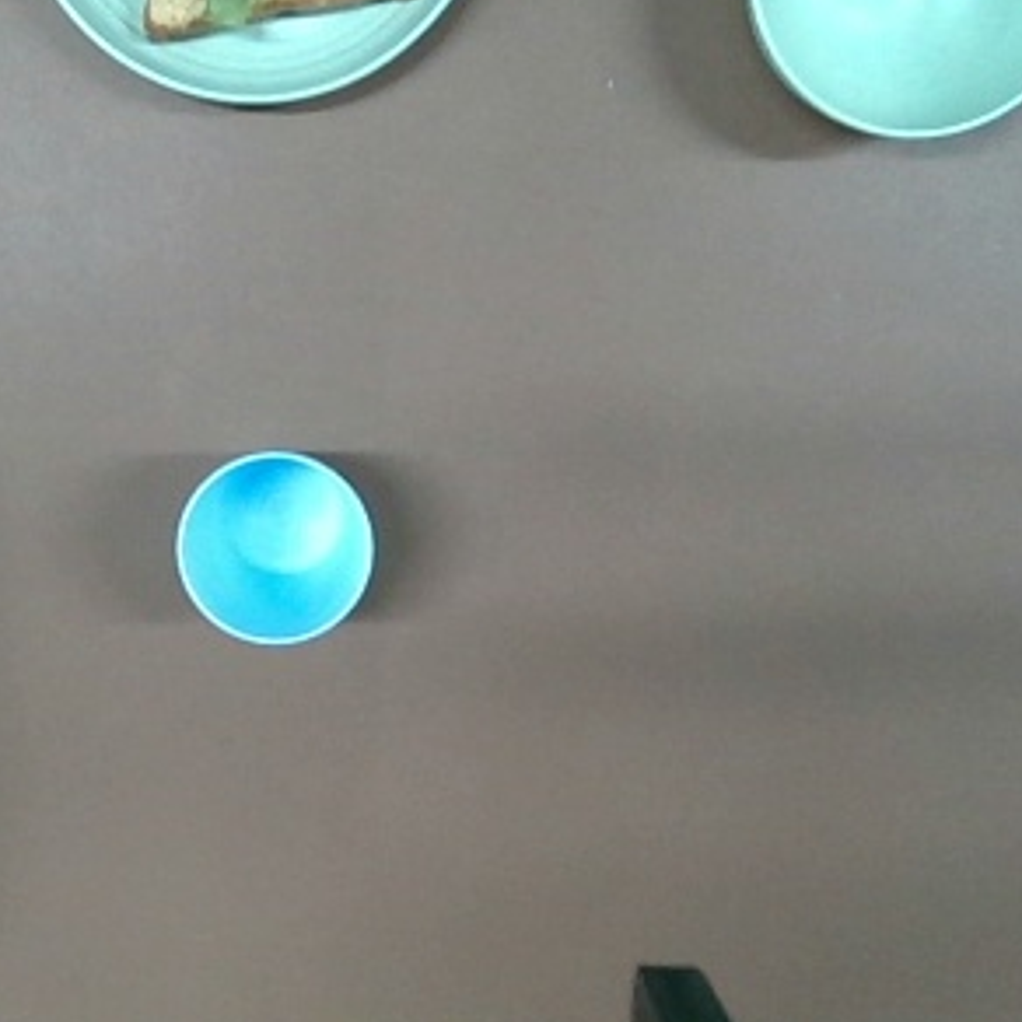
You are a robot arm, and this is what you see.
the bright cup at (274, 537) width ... 83 mm
